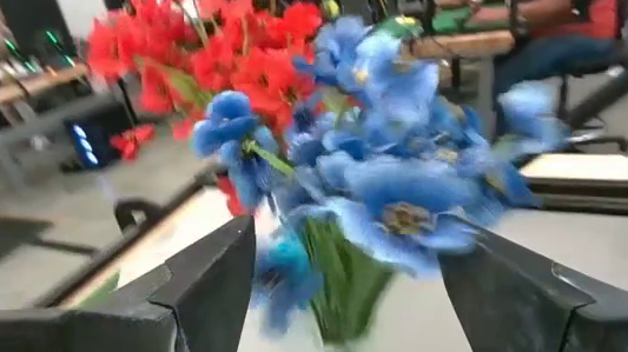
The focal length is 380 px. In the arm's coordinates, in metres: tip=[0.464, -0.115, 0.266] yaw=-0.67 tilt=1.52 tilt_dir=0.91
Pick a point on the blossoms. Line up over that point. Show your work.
Blossoms: at (388, 176)
Where the gripper would land: (345, 233)
Offset right in the picture ≈ 0.013 m
Offset up in the picture ≈ 0.003 m
Picture right, in the arm's axes = (cos(yaw), sin(yaw)) = (cos(-0.67), sin(-0.67)) = (0.784, -0.621)
Picture up, in the arm's axes = (-sin(yaw), cos(yaw)) = (0.621, 0.784)
Move = offset right · picture right + offset up · picture up = 0.013 · (0.784, -0.621) + 0.003 · (0.621, 0.784) = (0.012, -0.006) m
Target = tip + move = (0.464, -0.115) + (0.012, -0.006) = (0.476, -0.121) m
Length of the move = √(0.012² + (-0.006)²) = 0.013 m
Lined up already (within 0.02 m)? 0.013 < 0.02, so yes
